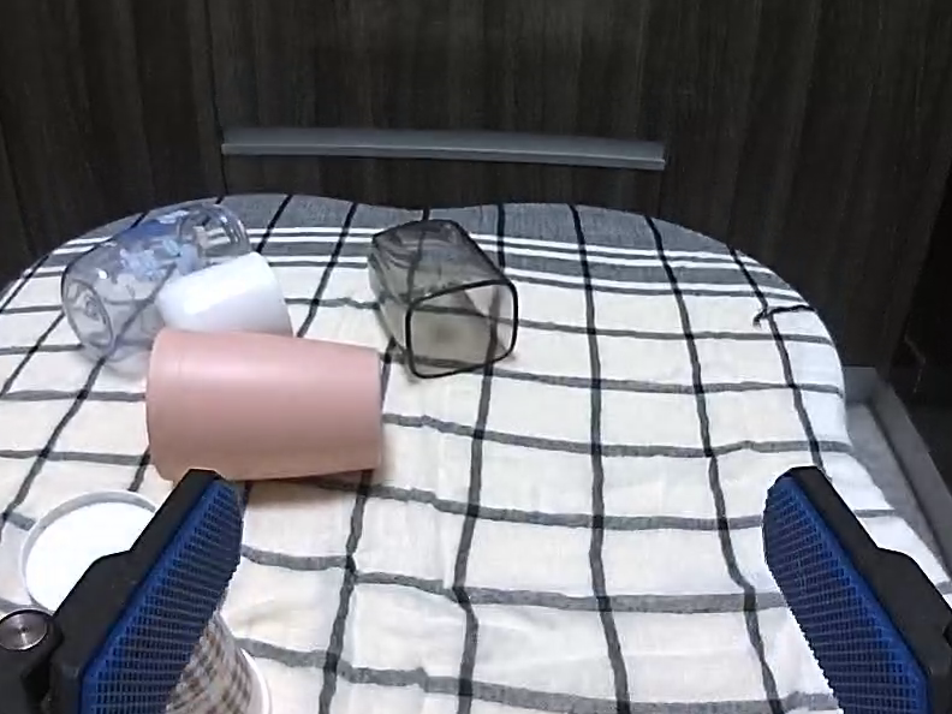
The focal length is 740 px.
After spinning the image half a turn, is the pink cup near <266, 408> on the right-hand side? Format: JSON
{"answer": "yes"}

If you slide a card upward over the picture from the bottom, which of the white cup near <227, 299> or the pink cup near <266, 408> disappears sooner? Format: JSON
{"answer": "the pink cup"}

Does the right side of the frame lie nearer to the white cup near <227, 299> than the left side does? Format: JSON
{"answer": "no"}

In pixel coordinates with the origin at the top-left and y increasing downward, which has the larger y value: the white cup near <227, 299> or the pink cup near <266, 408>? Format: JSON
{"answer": "the pink cup"}

